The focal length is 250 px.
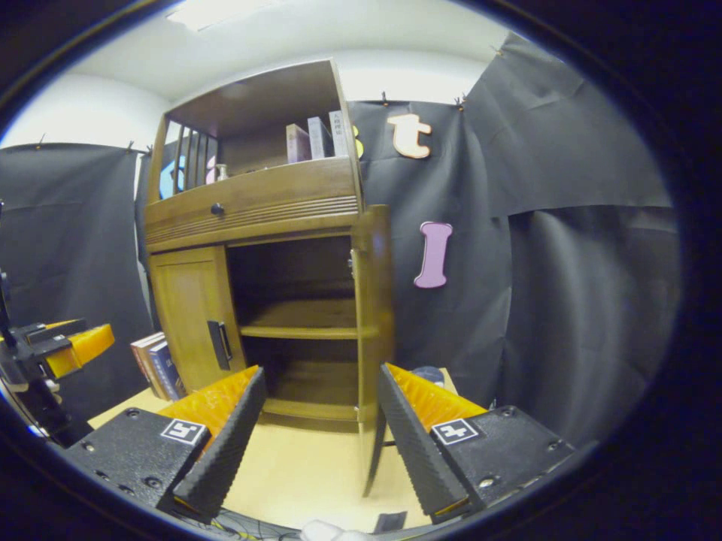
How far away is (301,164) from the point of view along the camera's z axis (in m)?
0.402

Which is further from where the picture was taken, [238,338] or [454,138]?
[454,138]

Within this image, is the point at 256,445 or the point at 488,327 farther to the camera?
the point at 488,327

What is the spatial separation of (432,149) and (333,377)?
1.104m

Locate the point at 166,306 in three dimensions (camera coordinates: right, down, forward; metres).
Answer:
(-0.500, 0.108, 0.468)

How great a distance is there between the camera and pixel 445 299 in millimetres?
971

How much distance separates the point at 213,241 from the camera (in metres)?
0.428

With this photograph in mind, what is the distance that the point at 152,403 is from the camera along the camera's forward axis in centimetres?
48.0

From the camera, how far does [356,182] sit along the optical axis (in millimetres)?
402

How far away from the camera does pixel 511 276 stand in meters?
0.921

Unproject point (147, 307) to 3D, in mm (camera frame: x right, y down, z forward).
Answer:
(-1170, 234, 928)

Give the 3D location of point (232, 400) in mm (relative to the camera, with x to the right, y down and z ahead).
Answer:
(-59, 73, 88)

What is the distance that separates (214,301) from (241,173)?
631 mm

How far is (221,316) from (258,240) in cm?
21.5

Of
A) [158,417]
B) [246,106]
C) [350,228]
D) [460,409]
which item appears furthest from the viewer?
[246,106]

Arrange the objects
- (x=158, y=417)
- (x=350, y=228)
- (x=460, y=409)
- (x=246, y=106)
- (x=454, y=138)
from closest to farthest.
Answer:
(x=158, y=417) < (x=460, y=409) < (x=350, y=228) < (x=246, y=106) < (x=454, y=138)

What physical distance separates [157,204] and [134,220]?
0.899 metres

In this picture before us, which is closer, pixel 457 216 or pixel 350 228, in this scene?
pixel 350 228

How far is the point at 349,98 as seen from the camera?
2.876 ft

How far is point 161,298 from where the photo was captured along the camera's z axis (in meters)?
0.464

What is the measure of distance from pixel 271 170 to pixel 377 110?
836mm

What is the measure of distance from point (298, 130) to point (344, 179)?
0.404m

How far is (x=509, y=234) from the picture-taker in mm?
923
